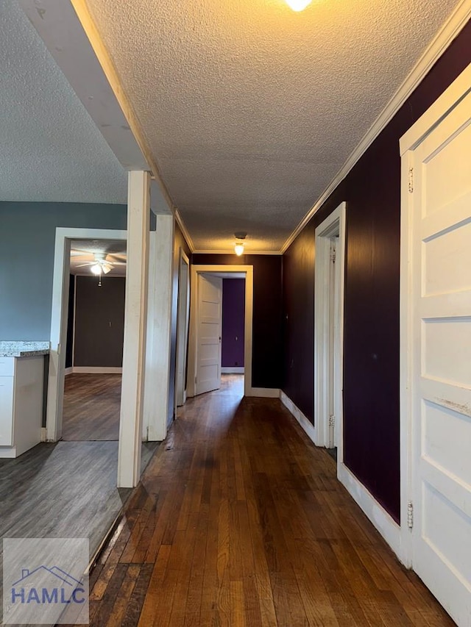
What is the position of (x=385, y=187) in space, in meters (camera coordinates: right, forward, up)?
(0.83, 2.02, 0.70)

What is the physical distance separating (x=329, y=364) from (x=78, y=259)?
16.7 feet

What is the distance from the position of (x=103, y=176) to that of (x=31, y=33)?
4.75 feet

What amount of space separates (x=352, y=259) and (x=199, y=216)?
6.55 feet

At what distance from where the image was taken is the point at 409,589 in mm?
1500

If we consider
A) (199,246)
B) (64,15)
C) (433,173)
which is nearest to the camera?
(64,15)

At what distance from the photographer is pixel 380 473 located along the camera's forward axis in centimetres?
198

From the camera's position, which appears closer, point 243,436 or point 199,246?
point 243,436

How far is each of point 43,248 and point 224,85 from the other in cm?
255

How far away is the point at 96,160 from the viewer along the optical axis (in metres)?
2.71

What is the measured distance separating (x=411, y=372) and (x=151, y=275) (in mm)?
2552

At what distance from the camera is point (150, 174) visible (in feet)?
8.42

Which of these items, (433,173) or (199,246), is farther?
(199,246)

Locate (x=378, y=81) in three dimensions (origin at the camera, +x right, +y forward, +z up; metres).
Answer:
(0.69, 1.74, 1.12)

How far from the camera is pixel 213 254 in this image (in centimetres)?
573

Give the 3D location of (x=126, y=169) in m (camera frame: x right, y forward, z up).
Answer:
(-0.75, 2.49, 0.99)

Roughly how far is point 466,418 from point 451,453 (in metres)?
0.18

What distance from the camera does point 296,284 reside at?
4.51 meters

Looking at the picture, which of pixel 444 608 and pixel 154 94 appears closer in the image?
pixel 444 608

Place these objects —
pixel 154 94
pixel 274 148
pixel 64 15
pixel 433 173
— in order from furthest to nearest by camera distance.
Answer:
pixel 274 148, pixel 154 94, pixel 433 173, pixel 64 15

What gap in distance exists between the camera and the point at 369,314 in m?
2.20

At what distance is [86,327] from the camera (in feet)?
27.8

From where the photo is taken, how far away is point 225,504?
7.23 ft
